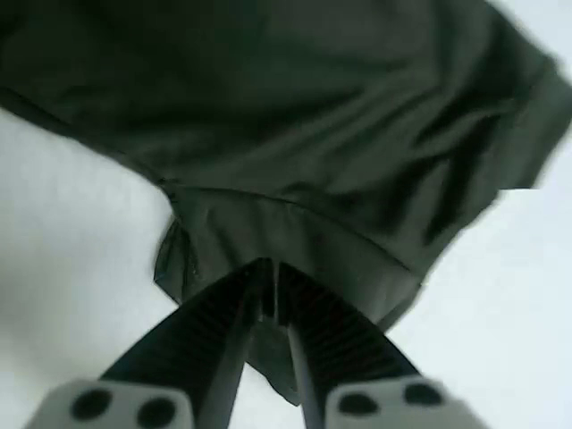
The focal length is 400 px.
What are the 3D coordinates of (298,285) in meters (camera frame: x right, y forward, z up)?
(0.001, 0.124, -0.022)

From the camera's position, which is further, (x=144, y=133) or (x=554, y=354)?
(x=554, y=354)

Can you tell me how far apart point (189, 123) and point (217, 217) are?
0.046 metres

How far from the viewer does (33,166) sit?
0.608 feet

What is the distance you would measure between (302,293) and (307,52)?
11.7cm

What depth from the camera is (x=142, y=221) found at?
0.638 ft

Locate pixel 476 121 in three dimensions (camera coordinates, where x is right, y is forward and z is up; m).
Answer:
(0.087, 0.195, 0.045)

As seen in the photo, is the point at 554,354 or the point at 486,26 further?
the point at 554,354

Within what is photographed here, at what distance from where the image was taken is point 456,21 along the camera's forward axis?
0.185 metres

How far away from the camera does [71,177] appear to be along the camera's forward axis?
18.7 cm

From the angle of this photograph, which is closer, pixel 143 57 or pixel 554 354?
pixel 143 57

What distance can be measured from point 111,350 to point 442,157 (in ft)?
0.637

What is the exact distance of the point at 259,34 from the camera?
180mm

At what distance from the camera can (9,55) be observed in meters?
0.174

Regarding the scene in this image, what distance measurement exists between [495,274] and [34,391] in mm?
250

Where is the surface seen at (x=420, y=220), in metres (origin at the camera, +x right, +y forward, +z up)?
(0.063, 0.203, -0.003)

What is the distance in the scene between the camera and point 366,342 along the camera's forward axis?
95 mm

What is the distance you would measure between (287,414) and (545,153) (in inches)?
7.56

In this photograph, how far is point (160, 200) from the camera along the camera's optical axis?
0.193 meters

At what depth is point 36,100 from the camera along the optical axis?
0.180 meters

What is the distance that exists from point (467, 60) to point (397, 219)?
8.1cm
